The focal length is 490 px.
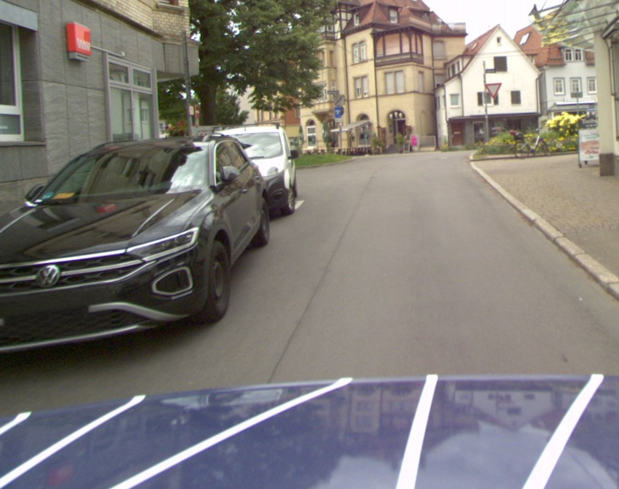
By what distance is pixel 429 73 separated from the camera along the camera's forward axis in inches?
1587

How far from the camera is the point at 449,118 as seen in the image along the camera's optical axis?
37676mm

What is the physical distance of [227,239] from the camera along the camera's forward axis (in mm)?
5058

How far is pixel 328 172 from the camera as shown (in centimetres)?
2009

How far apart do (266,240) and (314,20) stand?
80.5ft

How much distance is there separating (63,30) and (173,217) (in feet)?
18.1

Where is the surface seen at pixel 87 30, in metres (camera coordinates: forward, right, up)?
(9.30, -3.81, 3.80)

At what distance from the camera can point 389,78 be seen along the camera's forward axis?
41247mm

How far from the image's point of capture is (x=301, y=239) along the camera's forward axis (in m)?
7.81

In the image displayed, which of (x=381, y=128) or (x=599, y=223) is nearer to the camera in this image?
(x=599, y=223)

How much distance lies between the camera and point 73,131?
29.7 feet

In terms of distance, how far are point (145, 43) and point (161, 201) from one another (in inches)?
250

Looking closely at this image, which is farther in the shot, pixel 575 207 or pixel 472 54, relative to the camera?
pixel 472 54

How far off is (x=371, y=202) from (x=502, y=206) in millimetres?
2937

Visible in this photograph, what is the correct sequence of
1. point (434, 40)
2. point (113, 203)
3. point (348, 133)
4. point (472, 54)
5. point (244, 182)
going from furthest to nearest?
1. point (348, 133)
2. point (434, 40)
3. point (472, 54)
4. point (244, 182)
5. point (113, 203)

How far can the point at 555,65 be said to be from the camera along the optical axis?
117 ft

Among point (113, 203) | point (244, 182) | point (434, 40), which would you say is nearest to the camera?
point (113, 203)

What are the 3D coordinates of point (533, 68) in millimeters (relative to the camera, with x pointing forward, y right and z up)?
(35777, 18427, 14047)

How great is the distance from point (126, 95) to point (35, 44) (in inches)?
112

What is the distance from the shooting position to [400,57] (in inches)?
1568

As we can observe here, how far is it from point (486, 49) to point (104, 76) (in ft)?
111

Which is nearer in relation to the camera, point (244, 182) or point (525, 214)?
point (244, 182)

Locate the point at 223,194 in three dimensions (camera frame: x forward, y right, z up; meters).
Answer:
(4.99, -0.76, 0.49)
